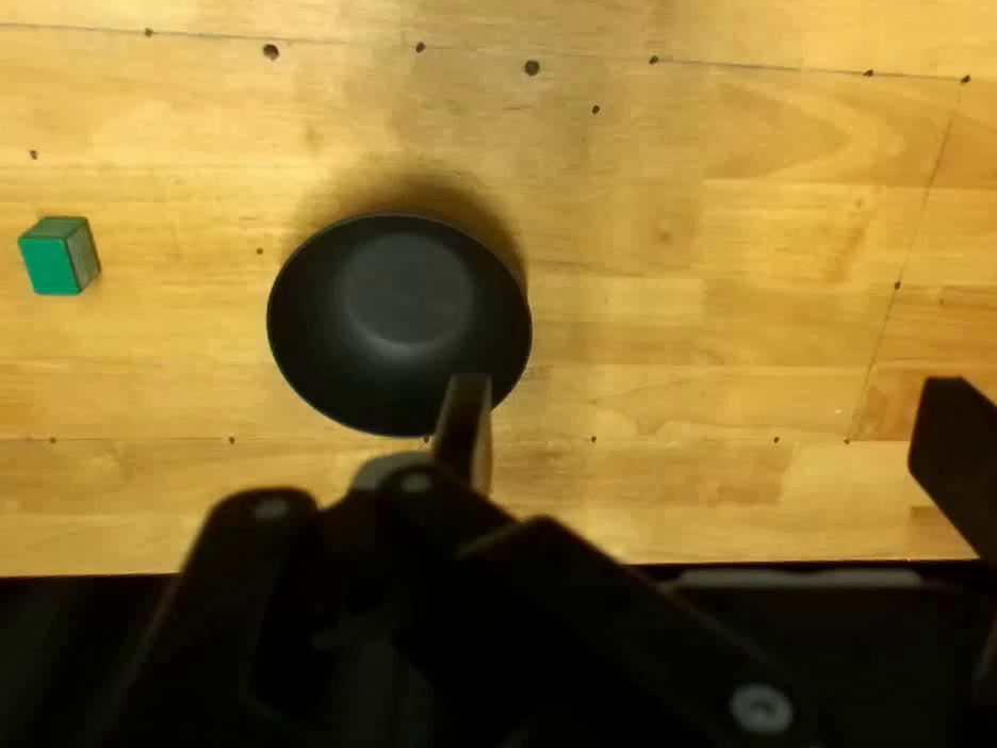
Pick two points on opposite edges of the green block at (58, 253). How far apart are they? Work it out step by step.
True size ≈ 4.7 cm
Edge pixels: (49, 216), (69, 295)
Size in pixels = √((69 - 49)² + (295 - 216)²) = 81 px
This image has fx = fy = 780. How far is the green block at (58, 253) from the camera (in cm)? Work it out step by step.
Depth = focal length × true size / size in pixels = 780 × 4.7 / 81 = 45.3 cm
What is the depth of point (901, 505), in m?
0.651
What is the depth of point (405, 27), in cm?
43.5
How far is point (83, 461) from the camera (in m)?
0.568
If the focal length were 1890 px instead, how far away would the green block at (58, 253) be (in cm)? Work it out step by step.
Depth = focal length × true size / size in pixels = 1890 × 4.7 / 81 = 109.7 cm
